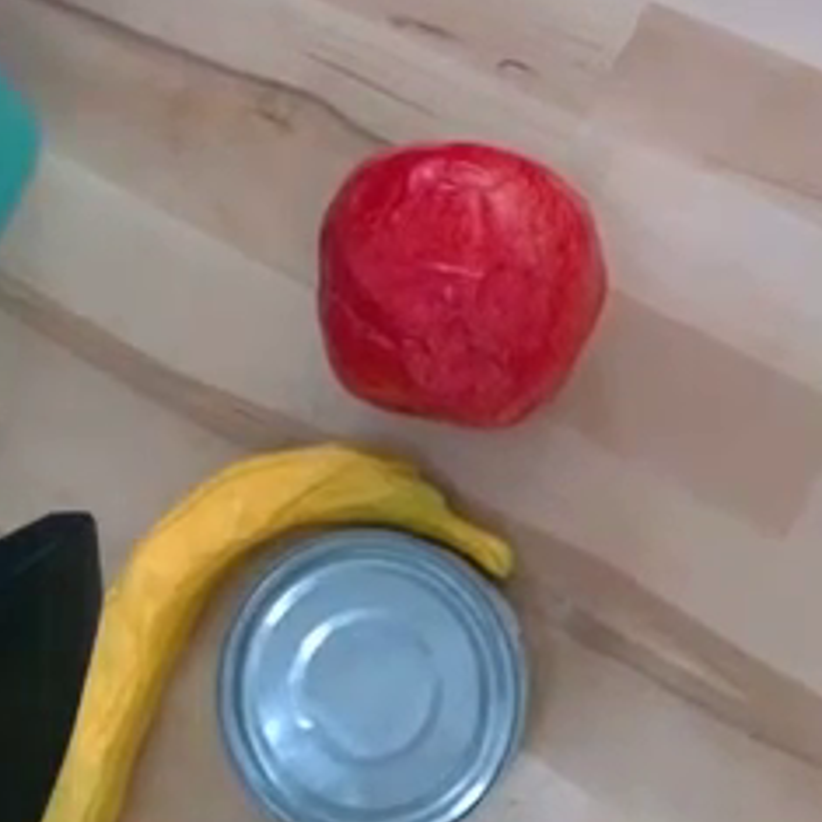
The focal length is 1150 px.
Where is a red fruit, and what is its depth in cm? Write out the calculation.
Pixel: (466, 281)
Edges: (320, 285), (606, 285)
Size in the image = 606 − 320 = 286 px
True size ≈ 7.4 cm
Distance from the camera = focal length × true size / size in the image = 1150 × 7.4 / 286 = 29.8 cm
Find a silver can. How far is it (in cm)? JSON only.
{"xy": [369, 690], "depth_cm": 31.0}
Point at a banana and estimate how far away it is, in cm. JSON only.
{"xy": [145, 673], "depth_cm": 32.6}
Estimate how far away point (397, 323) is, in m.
0.28
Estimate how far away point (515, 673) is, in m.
0.30
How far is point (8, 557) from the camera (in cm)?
9.3
